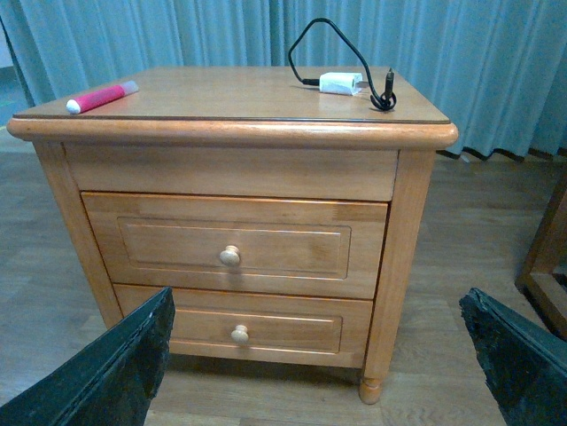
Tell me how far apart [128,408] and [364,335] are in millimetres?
473

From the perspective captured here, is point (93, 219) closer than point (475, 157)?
Yes

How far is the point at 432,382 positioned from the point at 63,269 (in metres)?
0.90

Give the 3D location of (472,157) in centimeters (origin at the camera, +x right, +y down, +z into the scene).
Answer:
(81.9, -25.9, 152.4)

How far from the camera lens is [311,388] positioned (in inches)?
24.92

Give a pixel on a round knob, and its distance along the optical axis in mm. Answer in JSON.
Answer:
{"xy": [229, 256], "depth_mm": 427}

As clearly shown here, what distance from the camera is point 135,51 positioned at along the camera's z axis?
1.44 metres

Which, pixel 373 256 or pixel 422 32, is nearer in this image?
pixel 373 256

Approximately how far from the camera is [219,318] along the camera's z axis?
515 mm

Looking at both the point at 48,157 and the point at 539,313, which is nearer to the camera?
the point at 48,157

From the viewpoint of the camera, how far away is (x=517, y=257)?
93.5 centimetres

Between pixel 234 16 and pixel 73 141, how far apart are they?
117.5 cm

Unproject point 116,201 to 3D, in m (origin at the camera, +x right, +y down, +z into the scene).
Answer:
(-0.204, -0.020, 0.426)

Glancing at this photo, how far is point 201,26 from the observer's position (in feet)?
4.50

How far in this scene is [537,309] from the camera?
0.78 m

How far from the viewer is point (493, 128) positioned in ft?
4.68

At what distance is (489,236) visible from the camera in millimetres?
1023

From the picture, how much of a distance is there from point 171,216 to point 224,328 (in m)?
0.20

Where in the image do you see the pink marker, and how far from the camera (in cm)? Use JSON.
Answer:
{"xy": [101, 97], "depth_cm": 41.3}
